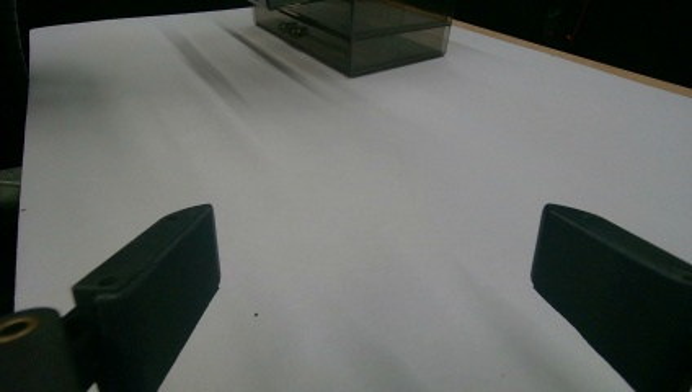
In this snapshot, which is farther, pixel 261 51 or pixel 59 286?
pixel 261 51

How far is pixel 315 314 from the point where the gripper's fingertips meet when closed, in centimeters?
5.6

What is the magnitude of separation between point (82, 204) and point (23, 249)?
3.4 cm

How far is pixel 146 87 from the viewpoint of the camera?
1.039ft

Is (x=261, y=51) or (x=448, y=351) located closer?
(x=448, y=351)

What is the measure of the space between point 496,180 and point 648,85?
27.7 cm

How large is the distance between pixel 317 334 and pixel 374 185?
10.0cm

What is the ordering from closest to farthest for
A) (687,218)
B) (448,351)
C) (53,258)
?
(448,351), (53,258), (687,218)

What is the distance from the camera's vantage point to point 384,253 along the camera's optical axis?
170 millimetres

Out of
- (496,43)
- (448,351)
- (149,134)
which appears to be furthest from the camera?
(496,43)

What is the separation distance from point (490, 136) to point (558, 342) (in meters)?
0.164

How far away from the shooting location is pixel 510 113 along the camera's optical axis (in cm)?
29.5

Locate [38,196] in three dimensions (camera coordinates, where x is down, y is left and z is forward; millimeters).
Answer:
(1, 171, 196)

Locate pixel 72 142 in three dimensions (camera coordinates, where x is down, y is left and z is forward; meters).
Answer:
(-0.036, 0.186, 0.240)

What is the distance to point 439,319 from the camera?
143 millimetres

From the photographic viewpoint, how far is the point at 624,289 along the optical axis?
6.8 centimetres

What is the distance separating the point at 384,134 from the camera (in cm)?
26.0

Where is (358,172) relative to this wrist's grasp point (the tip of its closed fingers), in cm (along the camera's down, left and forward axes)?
(-2.1, 0.1, 11.0)

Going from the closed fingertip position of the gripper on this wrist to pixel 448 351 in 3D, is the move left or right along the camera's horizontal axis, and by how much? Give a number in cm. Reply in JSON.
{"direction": "right", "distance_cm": 2.9}

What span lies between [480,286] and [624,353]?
0.286 feet

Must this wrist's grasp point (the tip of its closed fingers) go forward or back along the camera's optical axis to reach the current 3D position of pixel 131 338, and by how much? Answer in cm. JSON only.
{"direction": "back", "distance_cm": 5.8}

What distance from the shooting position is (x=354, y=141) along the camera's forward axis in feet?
0.827

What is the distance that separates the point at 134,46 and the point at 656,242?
19.77 inches

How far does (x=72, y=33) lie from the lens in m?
0.444

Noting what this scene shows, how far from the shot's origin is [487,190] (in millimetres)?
212

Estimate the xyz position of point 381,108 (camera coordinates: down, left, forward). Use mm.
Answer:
(-72, -30, 294)

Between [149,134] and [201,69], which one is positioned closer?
[149,134]
